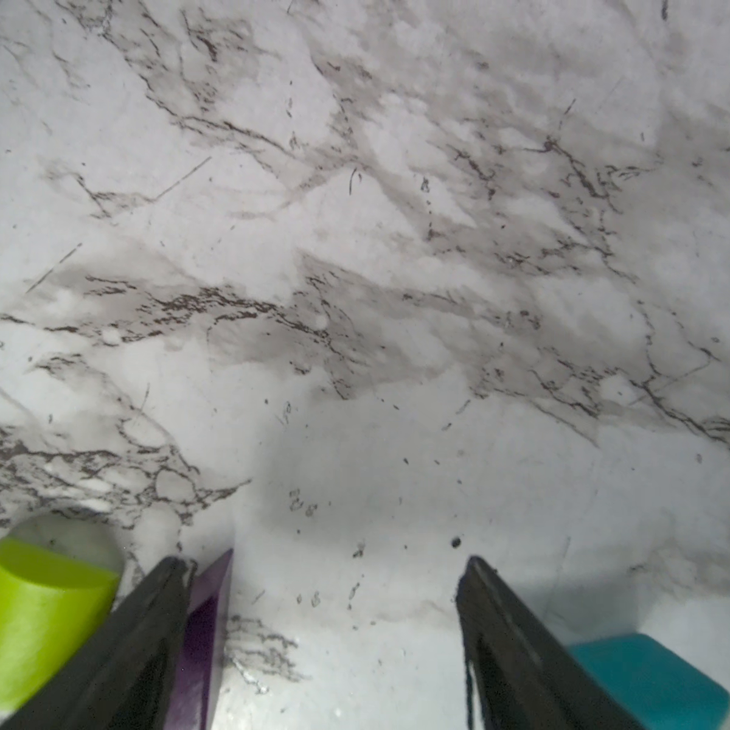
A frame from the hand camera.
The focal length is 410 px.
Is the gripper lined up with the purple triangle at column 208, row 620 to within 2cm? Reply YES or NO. NO
